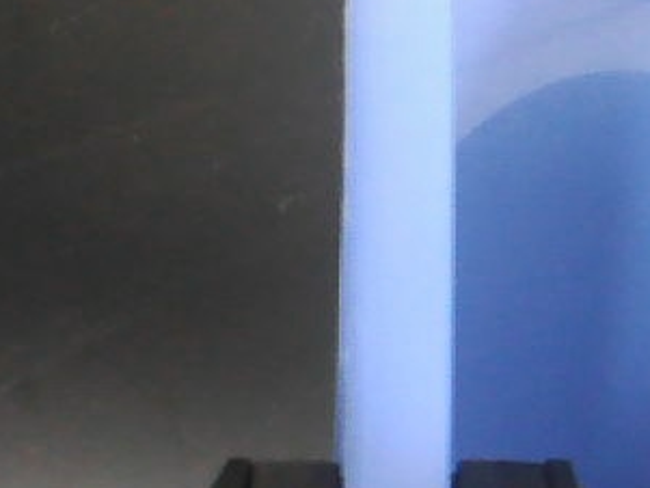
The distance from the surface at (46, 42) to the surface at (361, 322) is 0.241m.
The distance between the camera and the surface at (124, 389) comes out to 0.333m.
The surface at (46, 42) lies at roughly 0.321m from the camera.
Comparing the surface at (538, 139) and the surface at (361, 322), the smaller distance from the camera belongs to the surface at (361, 322).
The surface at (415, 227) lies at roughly 0.107m from the camera.
